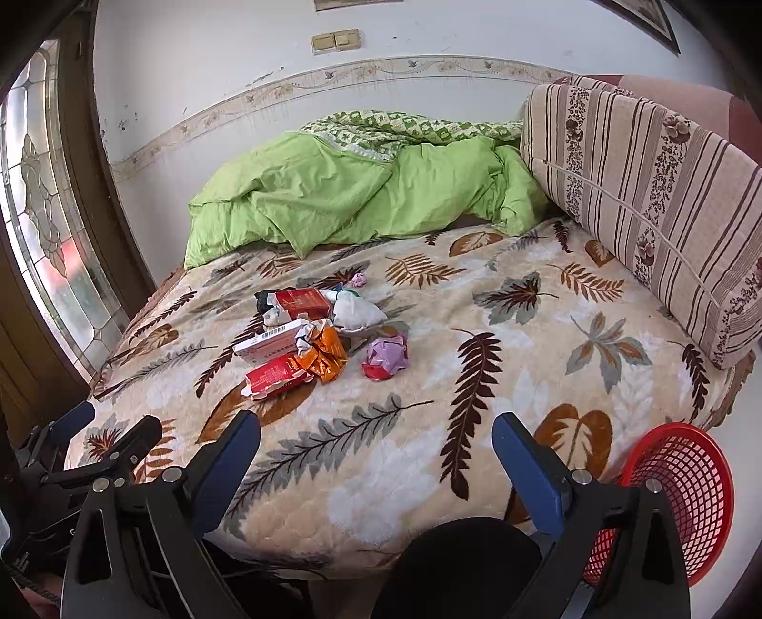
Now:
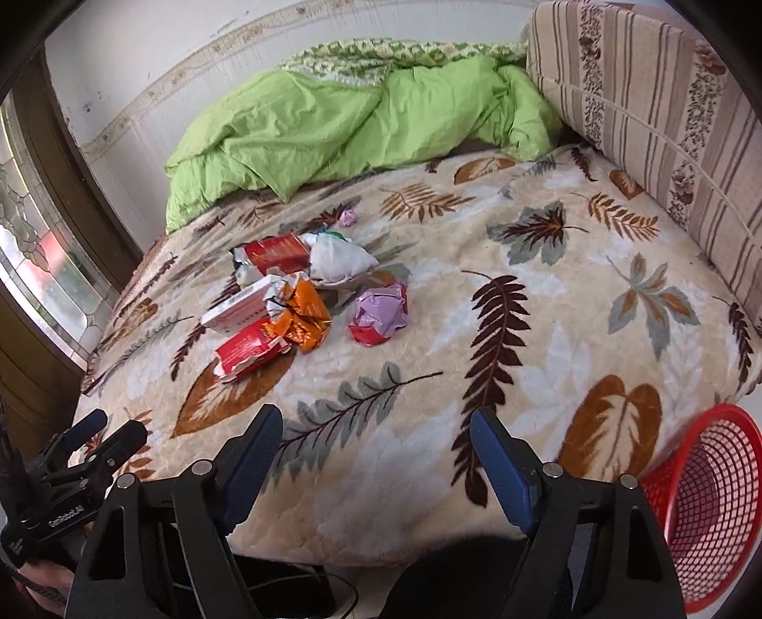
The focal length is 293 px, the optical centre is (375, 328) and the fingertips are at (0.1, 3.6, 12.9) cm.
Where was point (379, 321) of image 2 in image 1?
[387, 362]
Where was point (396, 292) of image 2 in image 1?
[399, 341]
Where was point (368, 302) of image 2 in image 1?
[379, 346]
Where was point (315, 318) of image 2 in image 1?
[335, 357]
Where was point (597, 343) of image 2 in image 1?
[555, 381]
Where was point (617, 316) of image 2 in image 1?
[574, 361]
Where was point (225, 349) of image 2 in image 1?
[254, 375]
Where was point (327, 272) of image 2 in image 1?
[348, 321]
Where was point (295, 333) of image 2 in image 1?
[318, 367]
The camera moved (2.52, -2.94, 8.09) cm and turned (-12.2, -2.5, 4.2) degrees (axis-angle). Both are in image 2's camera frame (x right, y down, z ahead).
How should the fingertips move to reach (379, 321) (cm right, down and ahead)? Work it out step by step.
In image 1: (387, 362)
Lens distortion: small
Corrected for the turn = (387, 362) rotated by (12.2, 2.5, -4.2) degrees = (400, 298)
Parallax in y = 298 - 321 = -23 px
Pixels from centre = 298 - 328 = -30 px
Depth = (focal length · move down - pixels from centre · move ahead) / parallax = (293 · (-2.94) - (-30) · 8.09) / (-23) = (-861.42 - (-242.7)) / (-23) = -618.72 / (-23) = 26.9 cm
Right of the camera = (x - centre x) · depth / focal length = (379 - 375) · 26.9 / 293 = 0.4 cm
Down from the camera = (y - centre y) · depth / focal length = (321 - 328) · 26.9 / 293 = -0.6 cm
Offset = (right, down, depth) - fingertips = (0.4, -0.6, 26.9) - (0.1, 3.6, 12.9) = (0.3, -4.2, 14.0) cm
Between the fingers? no
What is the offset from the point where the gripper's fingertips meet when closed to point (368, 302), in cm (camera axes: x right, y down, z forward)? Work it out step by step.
In image 1: (379, 346)
Lens distortion: small
Corrected for the turn = (379, 346) rotated by (12.2, 2.5, -4.2) degrees = (391, 282)
Parallax in x = 391 - 368 = 23 px
Pixels from centre = 391 - 375 = 16 px
Depth = (focal length · move right - pixels from centre · move ahead) / parallax = (293 · 2.52 - 16 · 8.09) / 23 = (738.36 - 129.44) / 23 = 608.92 / 23 = 26.5 cm
Right of the camera = (x - centre x) · depth / focal length = (368 - 375) · 26.5 / 293 = -0.6 cm
Down from the camera = (y - centre y) · depth / focal length = (302 - 328) · 26.5 / 293 = -2.4 cm
Offset = (right, down, depth) - fingertips = (-0.6, -2.4, 26.5) - (0.1, 3.6, 12.9) = (-0.7, -6.0, 13.6) cm
Between the fingers? no
